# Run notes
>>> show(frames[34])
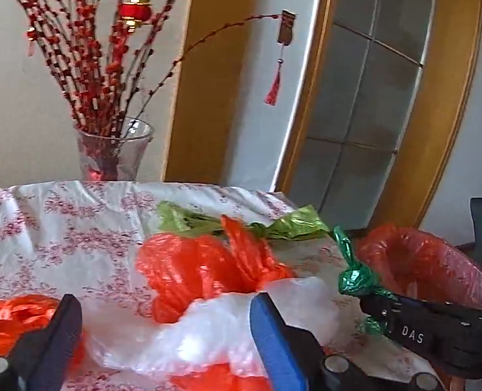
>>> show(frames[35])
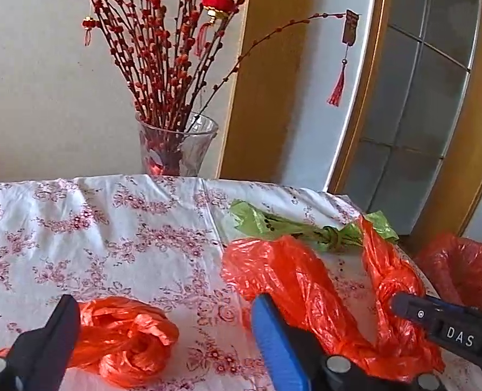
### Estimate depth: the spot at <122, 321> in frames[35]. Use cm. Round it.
It's 17 centimeters away.

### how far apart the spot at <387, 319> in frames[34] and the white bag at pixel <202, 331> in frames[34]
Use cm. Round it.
Around 15 centimeters, point to point.

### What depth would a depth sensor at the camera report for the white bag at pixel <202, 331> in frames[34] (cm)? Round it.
It's about 17 centimeters away.

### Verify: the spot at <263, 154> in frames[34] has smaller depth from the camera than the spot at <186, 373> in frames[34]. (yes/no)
No.

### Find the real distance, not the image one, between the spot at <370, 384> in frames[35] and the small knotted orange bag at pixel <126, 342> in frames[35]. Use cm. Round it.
Close to 13 centimeters.

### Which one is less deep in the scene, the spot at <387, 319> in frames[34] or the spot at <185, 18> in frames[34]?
Should be the spot at <387, 319> in frames[34].

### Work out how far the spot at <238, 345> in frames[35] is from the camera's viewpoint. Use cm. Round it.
Looks like 22 centimeters.

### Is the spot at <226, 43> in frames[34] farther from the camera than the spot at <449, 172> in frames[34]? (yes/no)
No.

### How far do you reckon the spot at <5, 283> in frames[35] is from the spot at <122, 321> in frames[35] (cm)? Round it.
Looks like 12 centimeters.

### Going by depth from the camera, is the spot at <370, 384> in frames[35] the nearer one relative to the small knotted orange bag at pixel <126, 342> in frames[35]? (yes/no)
Yes.

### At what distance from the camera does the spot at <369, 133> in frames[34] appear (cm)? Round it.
155 centimeters, roughly.

